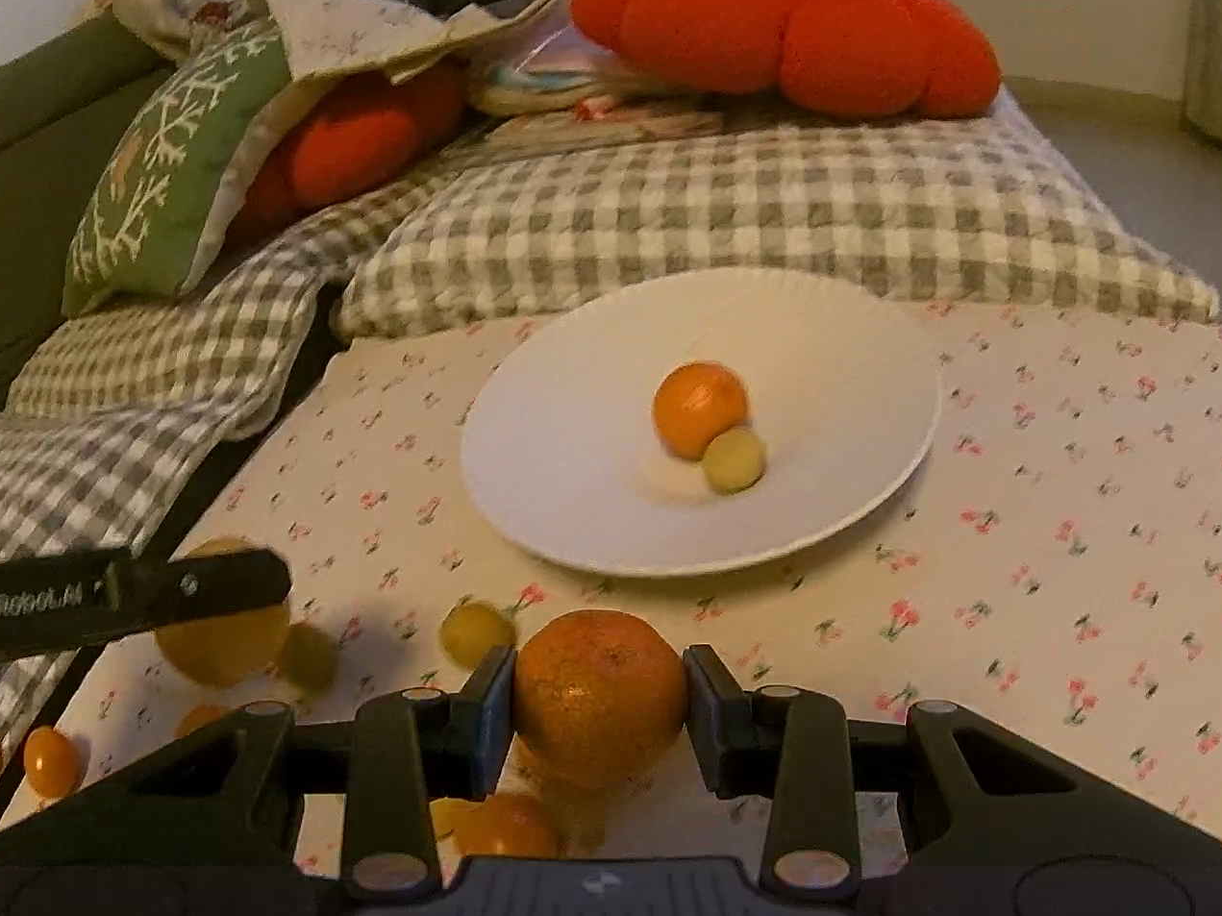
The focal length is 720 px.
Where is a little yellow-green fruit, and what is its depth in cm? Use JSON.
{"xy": [735, 461], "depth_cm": 29.5}
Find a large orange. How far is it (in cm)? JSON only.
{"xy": [599, 693], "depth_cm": 11.8}
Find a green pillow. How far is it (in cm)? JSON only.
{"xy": [162, 190], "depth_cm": 47.9}
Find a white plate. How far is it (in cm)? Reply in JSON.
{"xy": [565, 458], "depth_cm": 33.0}
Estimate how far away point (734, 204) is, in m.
0.412
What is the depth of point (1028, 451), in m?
0.290
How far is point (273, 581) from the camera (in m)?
0.195
